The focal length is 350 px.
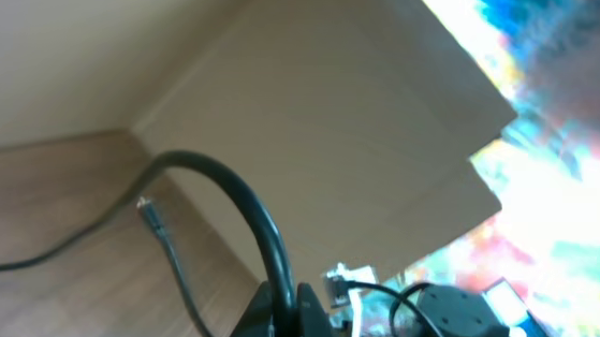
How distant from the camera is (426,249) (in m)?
0.875

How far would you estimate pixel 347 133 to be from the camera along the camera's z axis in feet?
2.785

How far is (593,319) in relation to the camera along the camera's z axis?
2339 millimetres

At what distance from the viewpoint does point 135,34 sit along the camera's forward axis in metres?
0.633

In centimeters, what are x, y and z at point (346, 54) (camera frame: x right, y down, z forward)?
(10.5, -26.3, 81.2)

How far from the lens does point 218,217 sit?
3.216 feet

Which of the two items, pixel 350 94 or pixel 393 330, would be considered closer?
pixel 393 330

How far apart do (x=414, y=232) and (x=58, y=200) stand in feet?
2.601

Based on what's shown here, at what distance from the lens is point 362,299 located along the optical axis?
0.350m

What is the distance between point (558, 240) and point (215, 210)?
234.6 centimetres

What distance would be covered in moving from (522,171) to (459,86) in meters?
1.806

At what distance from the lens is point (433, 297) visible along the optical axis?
309 millimetres

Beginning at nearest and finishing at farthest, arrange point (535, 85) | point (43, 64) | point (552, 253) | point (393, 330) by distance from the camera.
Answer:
point (393, 330) < point (43, 64) < point (535, 85) < point (552, 253)

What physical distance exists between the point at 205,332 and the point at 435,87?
739 millimetres

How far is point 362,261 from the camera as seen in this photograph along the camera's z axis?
2.992ft

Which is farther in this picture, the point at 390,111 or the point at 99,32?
the point at 390,111

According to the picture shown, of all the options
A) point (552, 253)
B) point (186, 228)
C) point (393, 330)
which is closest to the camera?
point (393, 330)

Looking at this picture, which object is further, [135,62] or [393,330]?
[135,62]

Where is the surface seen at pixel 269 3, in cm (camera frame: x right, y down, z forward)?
(-7.1, -38.4, 81.6)

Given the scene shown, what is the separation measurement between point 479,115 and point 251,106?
0.531 meters

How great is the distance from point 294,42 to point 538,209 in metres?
2.187

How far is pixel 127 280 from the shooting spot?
0.671 m

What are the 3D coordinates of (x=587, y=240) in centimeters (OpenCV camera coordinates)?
(184.0, 46.6, 226.2)
